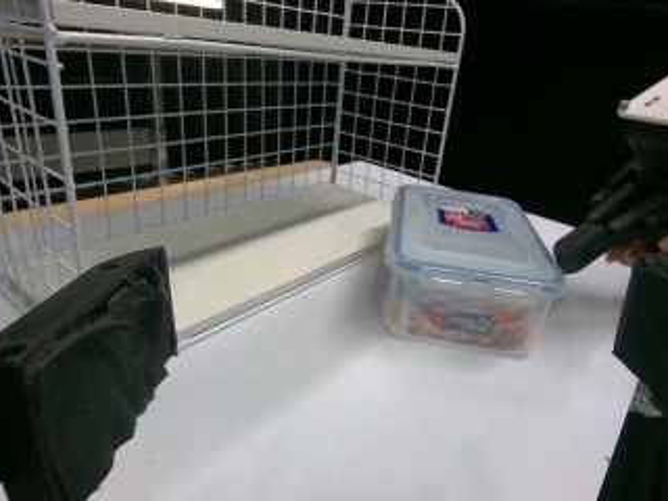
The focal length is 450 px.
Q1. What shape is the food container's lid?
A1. The lid is rectangular with rounded corners.

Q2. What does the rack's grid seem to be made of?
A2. It seems to be made of white-coated metal wire.

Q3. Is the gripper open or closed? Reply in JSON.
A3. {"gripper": "open"}

Q4. How far is the box located at column 468, row 268 to the surface at column 372, row 211?
A4. Approximately 25.6 centimeters.

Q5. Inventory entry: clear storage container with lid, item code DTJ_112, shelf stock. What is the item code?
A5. DTJ_112

